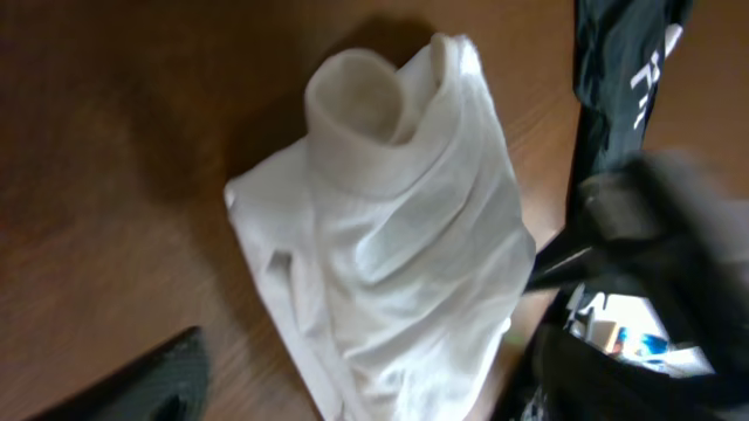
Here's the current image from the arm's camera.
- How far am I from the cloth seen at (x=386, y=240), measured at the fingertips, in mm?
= 58
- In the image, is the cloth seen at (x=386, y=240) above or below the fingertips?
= above
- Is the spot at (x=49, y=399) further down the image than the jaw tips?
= yes
